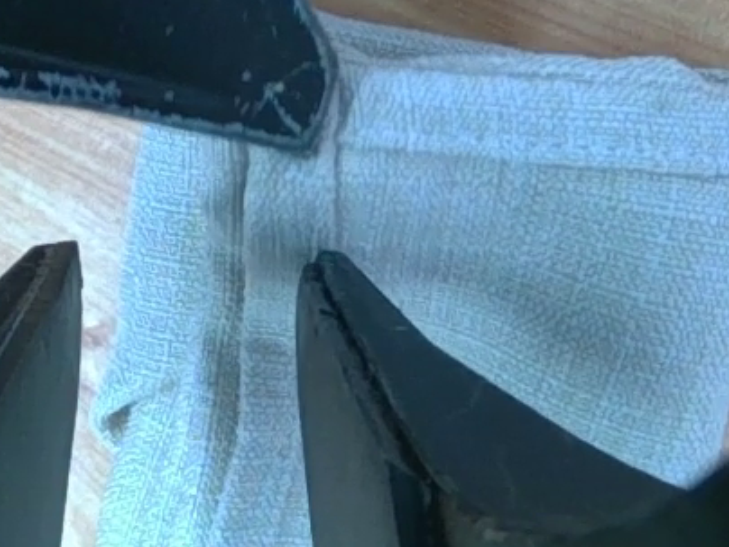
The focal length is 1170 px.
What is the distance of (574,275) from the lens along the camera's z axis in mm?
166

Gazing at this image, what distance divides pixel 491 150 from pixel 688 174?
26 millimetres

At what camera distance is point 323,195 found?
0.165 m

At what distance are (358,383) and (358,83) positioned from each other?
66mm

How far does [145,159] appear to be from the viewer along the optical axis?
0.172 meters

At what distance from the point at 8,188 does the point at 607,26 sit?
0.103 m

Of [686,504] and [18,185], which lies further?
[18,185]

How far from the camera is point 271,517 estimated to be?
0.178 metres

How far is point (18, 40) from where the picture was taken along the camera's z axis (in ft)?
0.376

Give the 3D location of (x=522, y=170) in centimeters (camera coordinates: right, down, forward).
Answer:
(2.1, -1.4, 16.4)

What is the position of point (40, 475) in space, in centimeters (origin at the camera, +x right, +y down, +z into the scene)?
(-3.4, 2.1, 12.3)

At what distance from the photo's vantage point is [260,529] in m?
0.178

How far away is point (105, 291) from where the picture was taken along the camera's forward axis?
0.197m

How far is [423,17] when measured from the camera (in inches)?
7.10

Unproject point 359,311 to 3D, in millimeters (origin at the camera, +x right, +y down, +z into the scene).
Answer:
(-1, 4, 123)

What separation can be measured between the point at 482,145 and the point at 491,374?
33 millimetres

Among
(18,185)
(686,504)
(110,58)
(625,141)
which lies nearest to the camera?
(686,504)

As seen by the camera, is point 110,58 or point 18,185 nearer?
point 110,58

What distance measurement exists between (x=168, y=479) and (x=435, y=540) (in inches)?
4.38

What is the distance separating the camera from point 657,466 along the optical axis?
17.1 centimetres

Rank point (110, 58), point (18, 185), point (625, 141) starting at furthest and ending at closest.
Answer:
point (18, 185), point (625, 141), point (110, 58)
